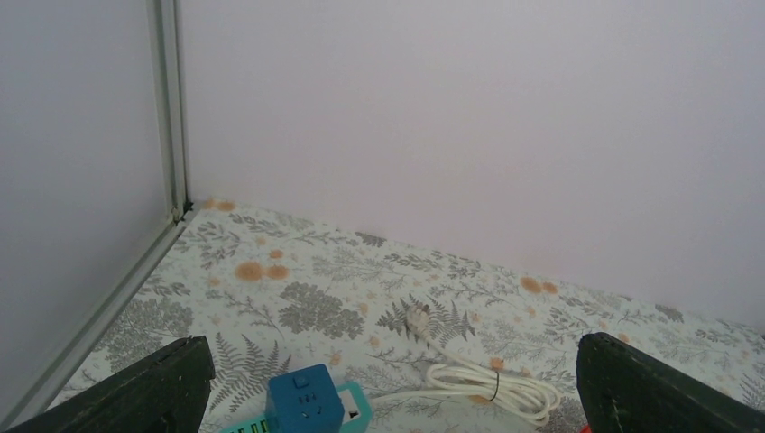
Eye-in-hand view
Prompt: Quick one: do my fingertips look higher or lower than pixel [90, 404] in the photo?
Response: higher

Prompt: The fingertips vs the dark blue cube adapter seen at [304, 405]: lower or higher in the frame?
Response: higher

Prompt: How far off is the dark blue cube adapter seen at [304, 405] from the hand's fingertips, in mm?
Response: 308 mm

